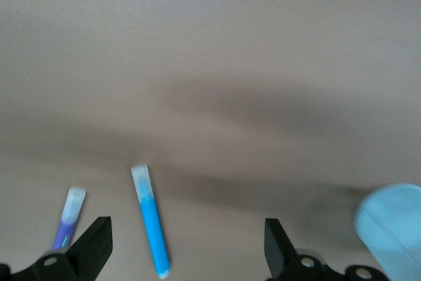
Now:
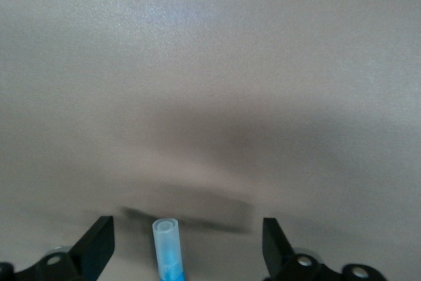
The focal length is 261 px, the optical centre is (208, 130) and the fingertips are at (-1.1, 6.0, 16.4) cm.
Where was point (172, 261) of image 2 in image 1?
[146, 191]
